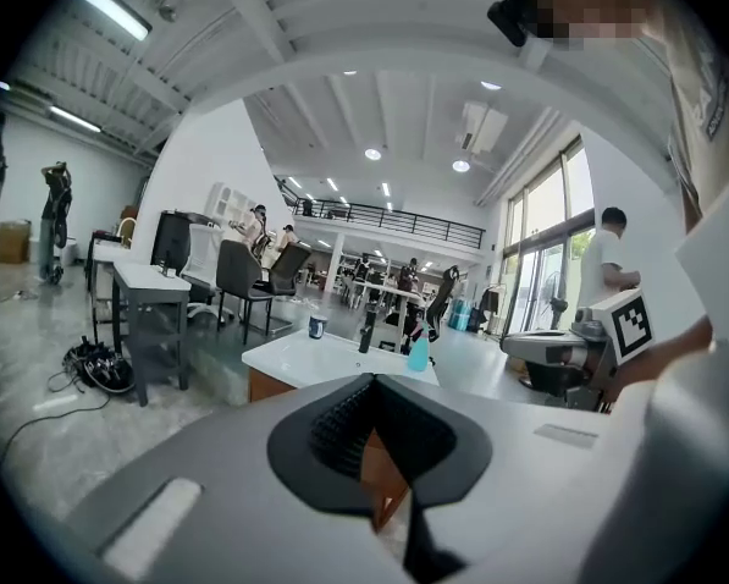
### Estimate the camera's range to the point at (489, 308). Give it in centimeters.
approximately 446.5 centimeters

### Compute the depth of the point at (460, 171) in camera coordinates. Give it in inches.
approximately 192.4 inches

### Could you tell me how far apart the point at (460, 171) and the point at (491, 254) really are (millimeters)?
approximately 2867 millimeters

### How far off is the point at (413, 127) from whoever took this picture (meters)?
approximately 4.419 meters

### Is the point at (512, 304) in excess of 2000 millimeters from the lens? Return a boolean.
true

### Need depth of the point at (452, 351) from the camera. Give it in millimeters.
approximately 2671 millimeters

